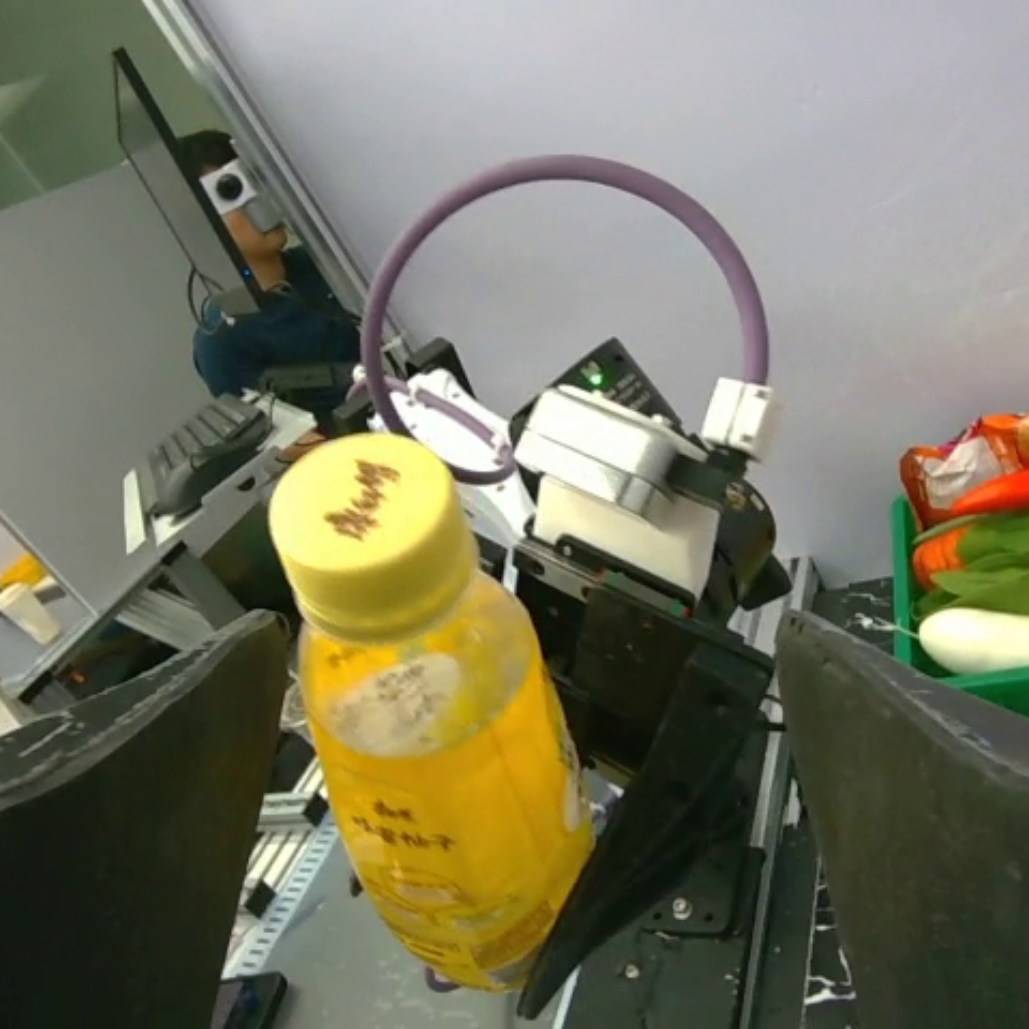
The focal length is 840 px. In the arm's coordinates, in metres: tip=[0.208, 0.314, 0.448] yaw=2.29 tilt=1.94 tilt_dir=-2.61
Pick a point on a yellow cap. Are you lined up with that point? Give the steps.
Yellow cap: pixel (374, 541)
Spot straight below the gripper: (536, 632)
Offset right in the image ≈ -0.011 m
Offset up in the image ≈ -0.012 m (measured in the arm's xy plane; from this camera angle, the point appears above the landing spot)
Image right, in the arm's axes = (cos(yaw), sin(yaw)) = (cos(2.29), sin(2.29)) = (-0.659, 0.752)
Image up, in the arm's axes = (-sin(yaw), cos(yaw)) = (-0.752, -0.659)
Move = offset right × image right + offset up × image up = -0.011 × (-0.659, 0.752) + (-0.012) × (-0.752, -0.659) = (0.016, 0.000) m
Goal = tip + move = (0.208, 0.314) + (0.016, 0.000) = (0.224, 0.314) m
Distance to move = √(0.016² + 0.000²) = 0.016 m
Lined up (within 0.02 m)? 0.016 < 0.02, so yes
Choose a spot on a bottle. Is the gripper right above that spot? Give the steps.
Bottle: pixel (444, 749)
Spot straight below the gripper: (536, 632)
Offset right in the image ≈ -0.025 m
Offset up in the image ≈ -0.006 m
Image right, in the arm's axes = (cos(yaw), sin(yaw)) = (cos(2.29), sin(2.29)) = (-0.659, 0.752)
Image up, in the arm's axes = (-sin(yaw), cos(yaw)) = (-0.752, -0.659)
Move = offset right × image right + offset up × image up = -0.025 × (-0.659, 0.752) + (-0.006) × (-0.752, -0.659) = (0.021, -0.015) m
Goal = tip + move = (0.208, 0.314) + (0.021, -0.015) = (0.229, 0.299) m
Distance to move = √(0.021² + (-0.015)²) = 0.026 m
Lined up (within 0.02 m)? 0.026 ≥ 0.02, so no
